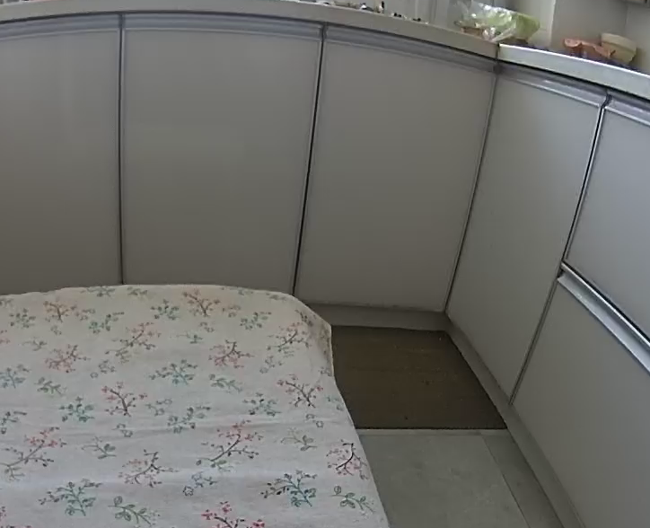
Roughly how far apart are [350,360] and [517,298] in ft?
1.42

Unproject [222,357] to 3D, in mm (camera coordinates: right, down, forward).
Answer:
(-125, 114, 658)

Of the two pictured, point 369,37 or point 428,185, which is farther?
point 428,185

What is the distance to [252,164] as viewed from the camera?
3.853ft

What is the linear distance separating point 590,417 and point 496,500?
252 mm

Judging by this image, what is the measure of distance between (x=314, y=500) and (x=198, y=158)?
84.9 cm

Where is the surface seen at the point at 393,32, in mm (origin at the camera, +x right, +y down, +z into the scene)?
(160, -499, 1104)

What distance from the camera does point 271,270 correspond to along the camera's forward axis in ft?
4.21

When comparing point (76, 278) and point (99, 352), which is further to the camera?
point (76, 278)

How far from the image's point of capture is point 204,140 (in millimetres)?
1131

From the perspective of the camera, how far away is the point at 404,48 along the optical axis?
44.73 inches

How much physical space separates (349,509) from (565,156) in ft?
2.59

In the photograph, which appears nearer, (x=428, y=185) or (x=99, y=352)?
(x=99, y=352)

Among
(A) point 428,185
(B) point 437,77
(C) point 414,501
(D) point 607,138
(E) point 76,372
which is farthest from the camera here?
(A) point 428,185

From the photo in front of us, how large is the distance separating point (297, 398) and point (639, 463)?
21.31 inches

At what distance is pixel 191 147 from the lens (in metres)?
1.13

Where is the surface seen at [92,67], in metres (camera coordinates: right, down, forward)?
(-0.445, -0.427, 1.016)

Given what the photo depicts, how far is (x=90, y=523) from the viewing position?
394 millimetres

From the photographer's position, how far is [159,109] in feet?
3.55

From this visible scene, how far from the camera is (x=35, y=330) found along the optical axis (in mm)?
649

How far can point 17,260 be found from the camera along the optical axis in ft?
3.73

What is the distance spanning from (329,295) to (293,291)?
0.09 m

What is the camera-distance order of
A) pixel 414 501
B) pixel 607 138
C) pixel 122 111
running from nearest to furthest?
pixel 607 138, pixel 414 501, pixel 122 111
